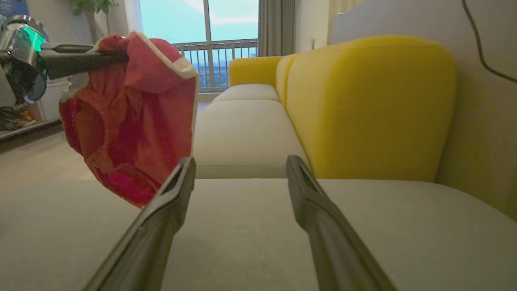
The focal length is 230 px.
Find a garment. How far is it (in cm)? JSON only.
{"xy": [136, 115], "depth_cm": 26.7}
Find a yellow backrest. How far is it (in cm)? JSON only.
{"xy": [370, 106], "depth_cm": 56.0}
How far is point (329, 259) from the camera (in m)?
0.064
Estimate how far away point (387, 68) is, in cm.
53.0
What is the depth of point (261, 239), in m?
0.329
